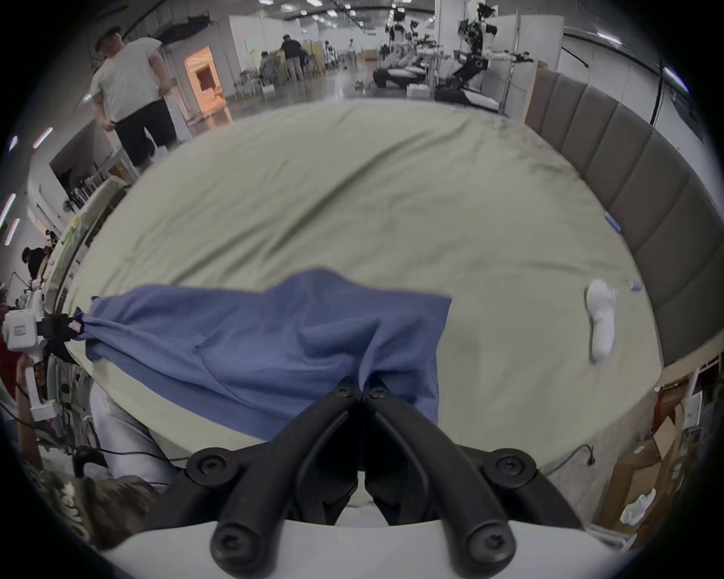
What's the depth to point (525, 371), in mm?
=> 174
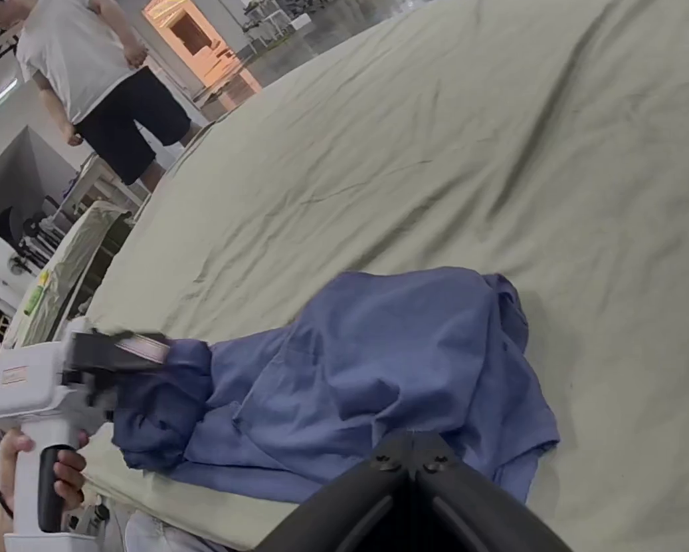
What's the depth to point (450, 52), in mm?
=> 542
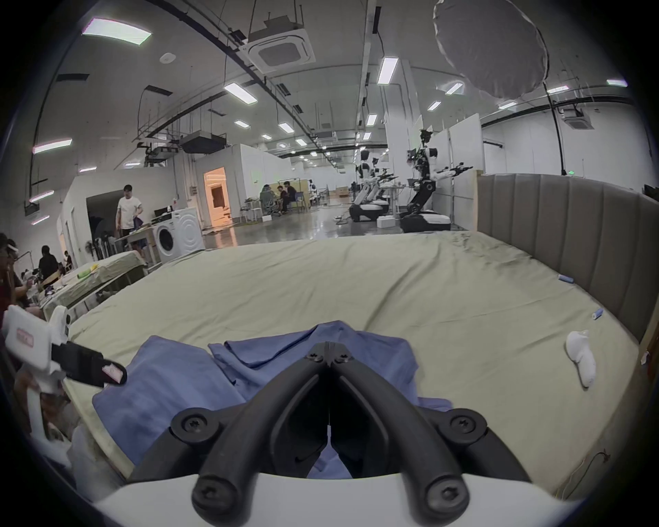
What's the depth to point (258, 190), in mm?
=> 7129
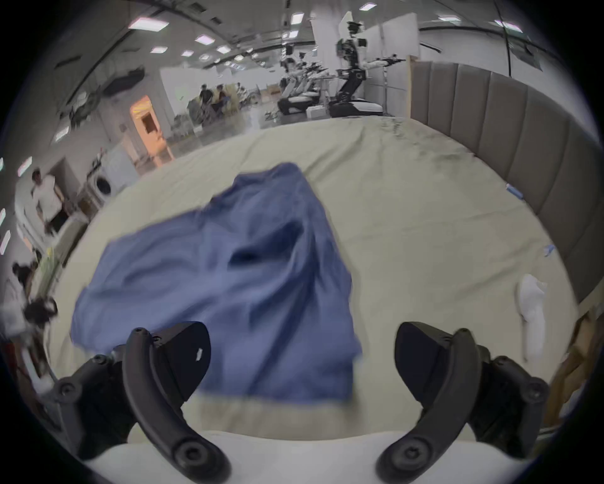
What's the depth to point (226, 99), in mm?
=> 4743
